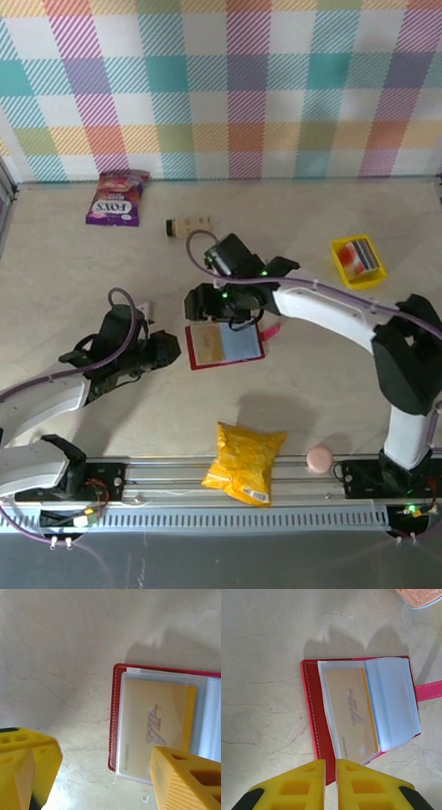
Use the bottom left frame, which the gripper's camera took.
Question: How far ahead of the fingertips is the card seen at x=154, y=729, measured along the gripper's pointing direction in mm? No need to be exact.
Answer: The card seen at x=154, y=729: 73 mm.

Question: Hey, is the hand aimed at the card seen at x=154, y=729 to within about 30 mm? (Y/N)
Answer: N.

